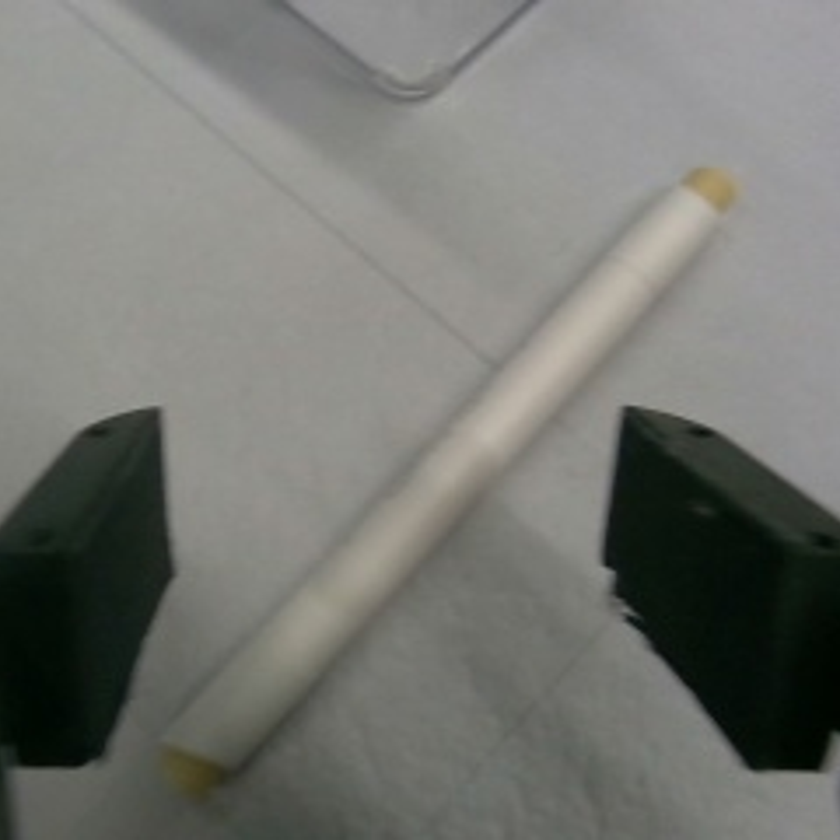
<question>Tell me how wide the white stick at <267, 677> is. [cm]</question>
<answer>About 1.2 centimeters across.</answer>
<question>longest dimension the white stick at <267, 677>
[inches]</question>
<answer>Looks like 6.1 inches.</answer>
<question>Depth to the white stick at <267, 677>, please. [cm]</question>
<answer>Depth: 13.5 centimeters.</answer>
